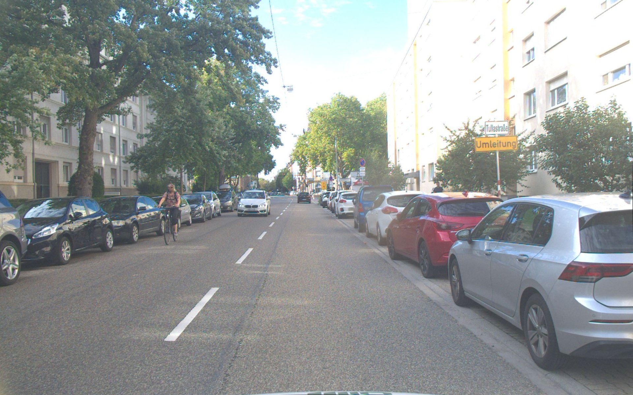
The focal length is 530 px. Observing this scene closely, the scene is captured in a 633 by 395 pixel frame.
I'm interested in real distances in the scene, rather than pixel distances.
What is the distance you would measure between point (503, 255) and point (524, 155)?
68.0 feet

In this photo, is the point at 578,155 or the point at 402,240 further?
the point at 578,155

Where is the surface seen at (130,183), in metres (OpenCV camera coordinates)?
(-20.54, -1.10, 57.14)

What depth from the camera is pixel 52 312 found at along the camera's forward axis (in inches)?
267

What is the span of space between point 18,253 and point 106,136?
44495mm

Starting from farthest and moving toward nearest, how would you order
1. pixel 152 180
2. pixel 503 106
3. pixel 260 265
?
pixel 152 180 > pixel 503 106 > pixel 260 265

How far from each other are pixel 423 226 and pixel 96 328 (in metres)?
5.80

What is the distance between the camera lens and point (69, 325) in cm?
619

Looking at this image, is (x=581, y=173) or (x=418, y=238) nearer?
(x=418, y=238)

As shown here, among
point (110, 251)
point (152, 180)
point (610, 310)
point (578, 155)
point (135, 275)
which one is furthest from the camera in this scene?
point (152, 180)

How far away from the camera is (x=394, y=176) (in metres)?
54.0

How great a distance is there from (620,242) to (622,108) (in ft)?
56.2

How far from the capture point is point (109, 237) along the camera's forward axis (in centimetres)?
1418

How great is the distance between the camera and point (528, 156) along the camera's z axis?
28.9 m

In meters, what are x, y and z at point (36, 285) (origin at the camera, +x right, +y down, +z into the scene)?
(-4.90, 1.50, 9.15)

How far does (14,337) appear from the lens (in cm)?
565

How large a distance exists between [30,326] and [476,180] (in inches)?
936

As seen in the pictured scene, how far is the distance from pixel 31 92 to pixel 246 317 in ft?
45.9

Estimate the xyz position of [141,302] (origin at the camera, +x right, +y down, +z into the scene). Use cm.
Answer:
(-252, 145, 743)

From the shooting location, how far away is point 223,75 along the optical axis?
29347mm

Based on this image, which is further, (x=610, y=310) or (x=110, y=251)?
(x=110, y=251)

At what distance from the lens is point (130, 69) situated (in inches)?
1048

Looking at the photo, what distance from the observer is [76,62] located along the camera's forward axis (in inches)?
711
